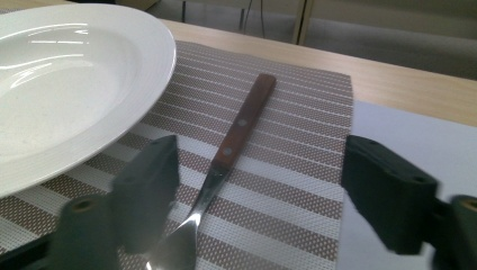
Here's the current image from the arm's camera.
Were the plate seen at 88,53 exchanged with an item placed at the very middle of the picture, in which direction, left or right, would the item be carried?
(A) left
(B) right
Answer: (A)
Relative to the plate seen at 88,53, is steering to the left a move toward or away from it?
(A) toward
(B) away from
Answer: (A)
